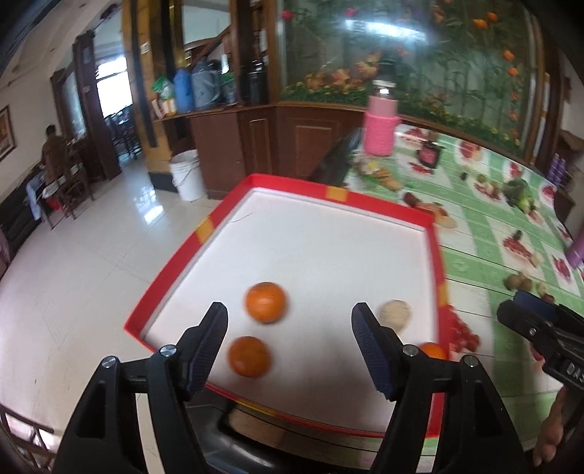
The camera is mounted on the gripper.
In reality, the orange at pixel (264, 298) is 32 millimeters wide.
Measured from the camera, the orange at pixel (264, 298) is 165 millimeters away.
